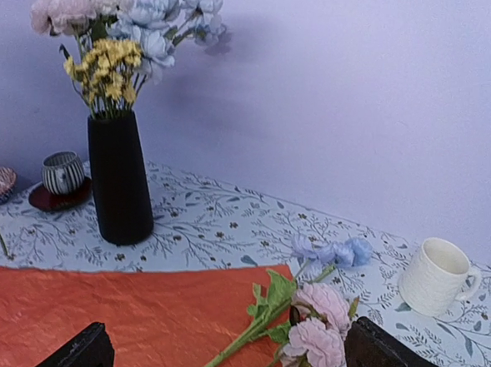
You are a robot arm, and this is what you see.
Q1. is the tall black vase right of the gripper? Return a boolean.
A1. false

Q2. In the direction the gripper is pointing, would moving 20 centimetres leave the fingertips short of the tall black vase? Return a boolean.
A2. true

